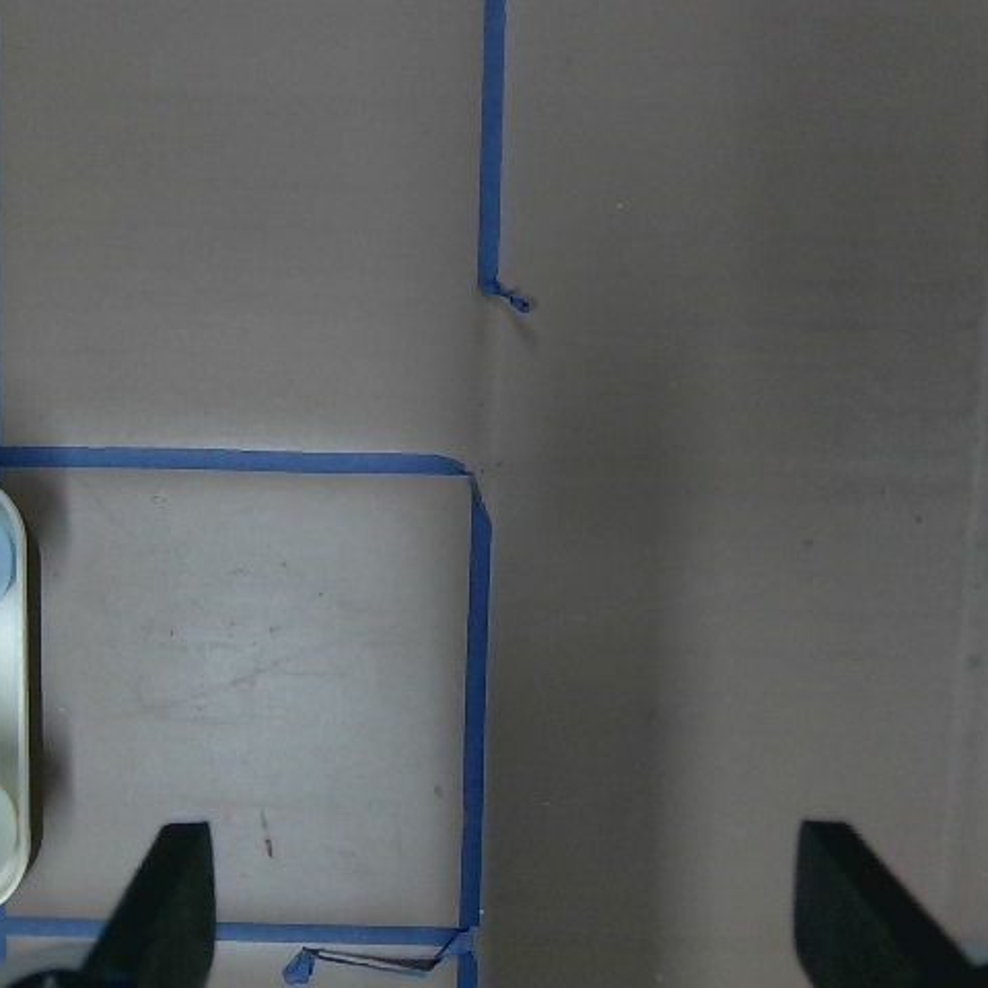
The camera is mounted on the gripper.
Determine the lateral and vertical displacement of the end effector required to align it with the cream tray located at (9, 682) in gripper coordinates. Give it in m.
left: 0.228 metres and down: 0.069 metres

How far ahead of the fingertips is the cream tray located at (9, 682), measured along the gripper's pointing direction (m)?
about 0.305 metres

